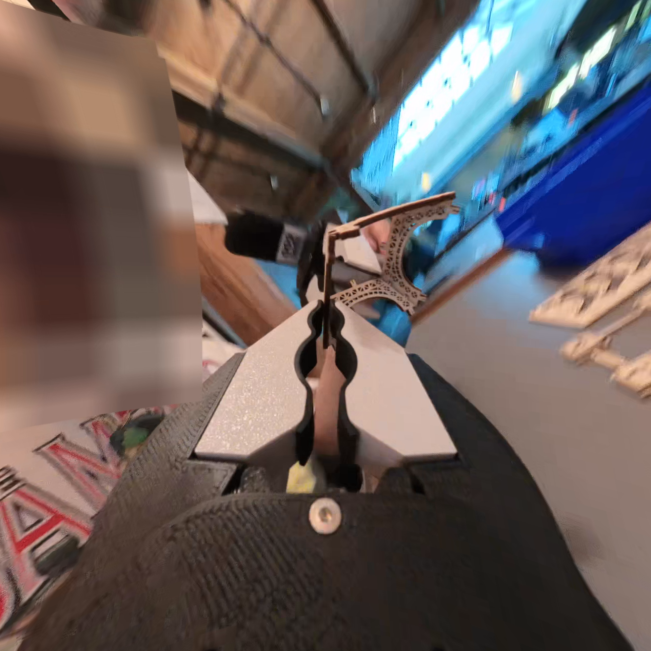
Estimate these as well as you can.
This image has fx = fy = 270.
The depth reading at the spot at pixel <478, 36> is 14 ft.
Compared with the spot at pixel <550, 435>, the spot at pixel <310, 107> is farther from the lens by 12 ft.
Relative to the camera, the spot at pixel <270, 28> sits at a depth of 9 ft.
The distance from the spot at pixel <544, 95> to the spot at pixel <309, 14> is 13 ft.
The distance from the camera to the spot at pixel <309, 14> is 9 ft.
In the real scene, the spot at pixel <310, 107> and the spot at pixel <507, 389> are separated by 16 ft, point to point.
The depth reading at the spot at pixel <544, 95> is 14 ft.
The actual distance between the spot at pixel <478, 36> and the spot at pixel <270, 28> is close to 12 ft.
